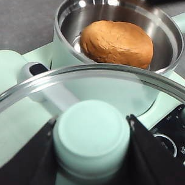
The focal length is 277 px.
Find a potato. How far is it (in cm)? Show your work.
Pixel: (116, 44)
Opposite edges: (79, 37), (153, 47)
Size in the image = sqrt((153 - 79)**2 + (47 - 37)**2) = 75 px
True size ~ 9.1 cm
Depth = focal length * true size / size in the image = 277 * 9.1 / 75 = 33.6 cm
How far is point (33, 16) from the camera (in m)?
0.545
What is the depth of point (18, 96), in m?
0.174
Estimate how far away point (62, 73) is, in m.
0.188
